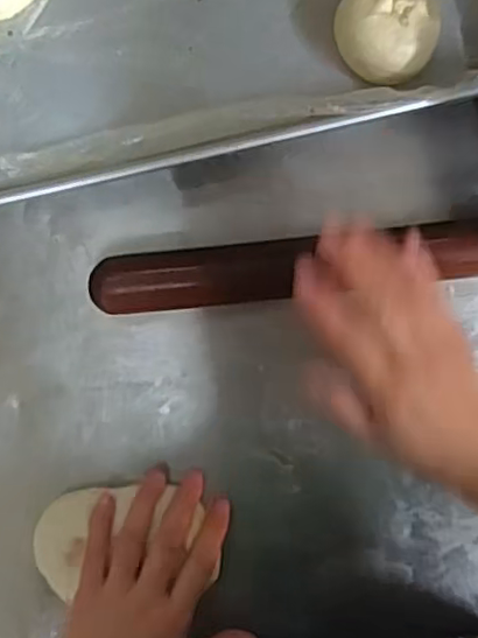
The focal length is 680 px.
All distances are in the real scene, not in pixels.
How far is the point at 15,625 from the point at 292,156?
0.39m

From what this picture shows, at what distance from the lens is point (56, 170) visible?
17.92 inches

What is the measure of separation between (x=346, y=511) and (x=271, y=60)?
32.8 centimetres

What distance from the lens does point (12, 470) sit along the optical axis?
1.631ft

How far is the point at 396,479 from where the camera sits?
491 millimetres

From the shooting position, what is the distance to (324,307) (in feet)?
1.23

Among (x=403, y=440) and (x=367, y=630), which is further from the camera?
(x=367, y=630)

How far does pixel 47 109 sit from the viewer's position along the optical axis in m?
0.48

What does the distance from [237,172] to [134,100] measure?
0.280 feet

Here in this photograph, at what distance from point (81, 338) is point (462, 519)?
30.6 centimetres

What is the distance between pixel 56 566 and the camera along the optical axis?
480 mm

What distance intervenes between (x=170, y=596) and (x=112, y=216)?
0.26 metres

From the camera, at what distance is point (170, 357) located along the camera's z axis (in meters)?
0.49

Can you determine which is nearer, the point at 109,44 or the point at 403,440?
the point at 403,440

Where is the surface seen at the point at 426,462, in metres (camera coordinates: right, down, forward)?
(0.107, 0.081, 0.382)

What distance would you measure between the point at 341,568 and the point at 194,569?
118 mm

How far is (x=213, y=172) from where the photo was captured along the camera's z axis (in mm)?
472

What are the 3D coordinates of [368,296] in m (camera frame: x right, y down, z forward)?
(0.072, -0.013, 0.368)

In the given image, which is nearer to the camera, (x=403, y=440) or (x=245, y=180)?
(x=403, y=440)

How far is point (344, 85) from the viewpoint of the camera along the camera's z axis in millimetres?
458

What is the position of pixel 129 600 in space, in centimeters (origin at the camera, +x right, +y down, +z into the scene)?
(-6.9, 18.0, 44.5)
